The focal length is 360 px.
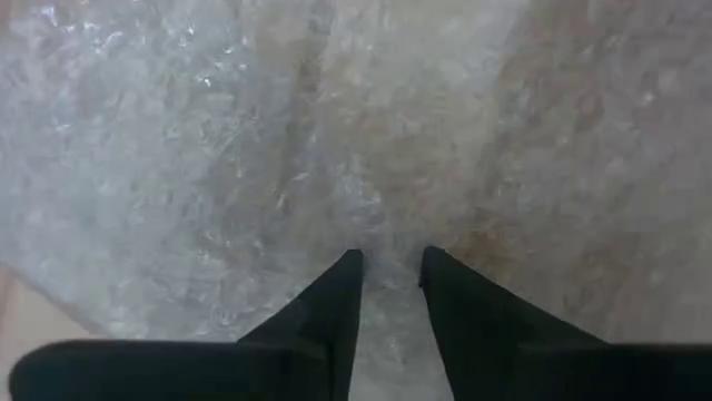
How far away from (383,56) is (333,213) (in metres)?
0.05

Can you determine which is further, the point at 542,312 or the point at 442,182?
the point at 442,182

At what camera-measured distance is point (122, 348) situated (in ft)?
0.11

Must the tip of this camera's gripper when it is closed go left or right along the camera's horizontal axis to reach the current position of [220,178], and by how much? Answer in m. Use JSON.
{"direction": "left", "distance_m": 0.050}

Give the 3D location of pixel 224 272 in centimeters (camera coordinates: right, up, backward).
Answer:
(-4.0, -2.1, -10.9)

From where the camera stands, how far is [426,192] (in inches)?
4.11

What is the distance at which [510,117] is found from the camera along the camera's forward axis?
0.10 metres

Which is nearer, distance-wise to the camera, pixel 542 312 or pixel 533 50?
pixel 542 312

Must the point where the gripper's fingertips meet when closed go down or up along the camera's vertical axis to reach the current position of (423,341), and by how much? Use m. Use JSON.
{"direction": "down", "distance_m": 0.024}

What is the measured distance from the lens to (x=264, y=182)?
4.15 inches

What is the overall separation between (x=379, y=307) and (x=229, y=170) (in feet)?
0.20

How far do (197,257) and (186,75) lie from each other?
5.4 centimetres

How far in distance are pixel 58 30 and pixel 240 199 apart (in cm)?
7.0

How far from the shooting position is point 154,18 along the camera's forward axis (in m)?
0.10

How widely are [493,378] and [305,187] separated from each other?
0.07m

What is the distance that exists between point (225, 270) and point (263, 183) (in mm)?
29

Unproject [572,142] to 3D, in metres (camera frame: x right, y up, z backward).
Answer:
(0.061, 0.017, -0.101)

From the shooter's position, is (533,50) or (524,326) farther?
(533,50)

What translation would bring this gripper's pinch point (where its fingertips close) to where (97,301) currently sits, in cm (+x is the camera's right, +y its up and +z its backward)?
(-9.2, -1.3, -0.3)

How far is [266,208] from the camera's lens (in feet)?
0.35

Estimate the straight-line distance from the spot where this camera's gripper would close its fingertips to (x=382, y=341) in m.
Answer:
0.03

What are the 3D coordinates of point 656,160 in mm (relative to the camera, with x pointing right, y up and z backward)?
(85, 12, -101)

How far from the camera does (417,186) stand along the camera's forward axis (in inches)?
4.10

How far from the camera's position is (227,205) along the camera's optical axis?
0.11 metres

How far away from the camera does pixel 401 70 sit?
0.10 m
